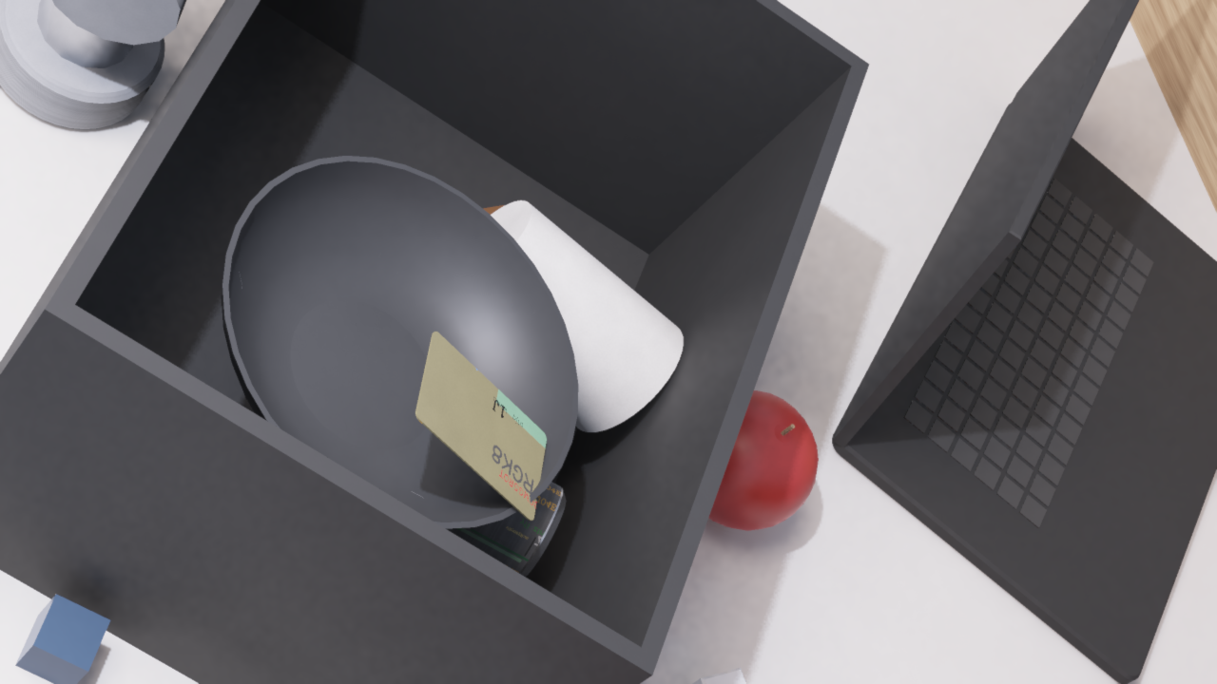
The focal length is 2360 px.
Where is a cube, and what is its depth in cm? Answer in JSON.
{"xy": [63, 642], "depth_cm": 110.1}
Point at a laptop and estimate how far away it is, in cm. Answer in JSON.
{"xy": [1053, 373], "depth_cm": 153.6}
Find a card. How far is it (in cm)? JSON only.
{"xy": [481, 425], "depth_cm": 109.3}
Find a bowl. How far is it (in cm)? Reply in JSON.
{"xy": [369, 314], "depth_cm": 115.1}
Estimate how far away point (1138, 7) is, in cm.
175.7
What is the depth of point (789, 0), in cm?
158.9
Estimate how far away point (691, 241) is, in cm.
134.8
